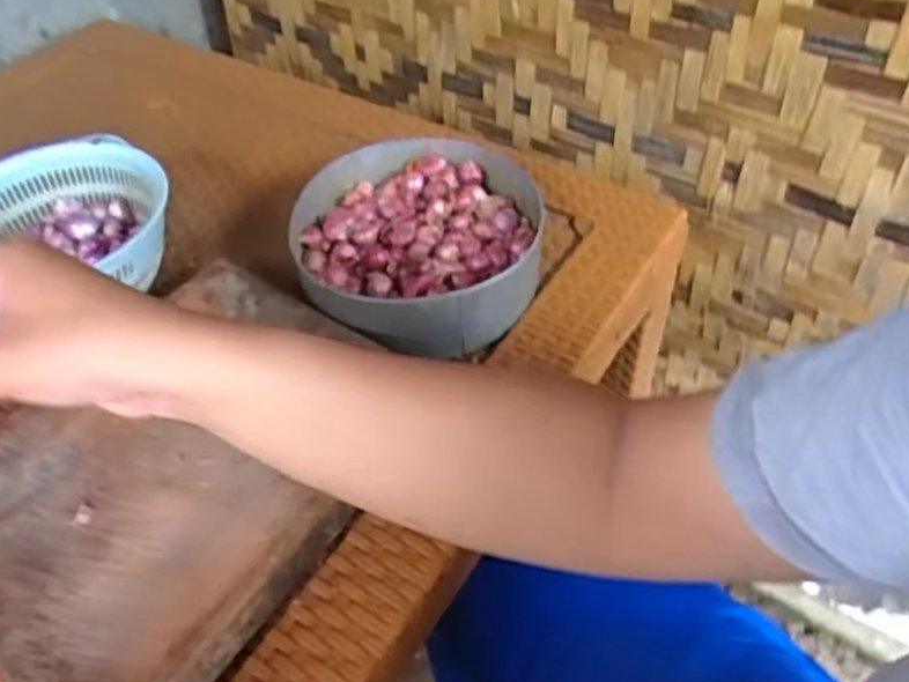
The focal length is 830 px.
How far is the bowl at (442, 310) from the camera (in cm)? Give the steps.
Edge pixels: (287, 244), (541, 244)
True span ≈ 20.2 cm
Apparent span = 541 - 287 = 254 px
Depth = focal length × true span / apparent span = 830 × 20.2 / 254 = 66.0 cm
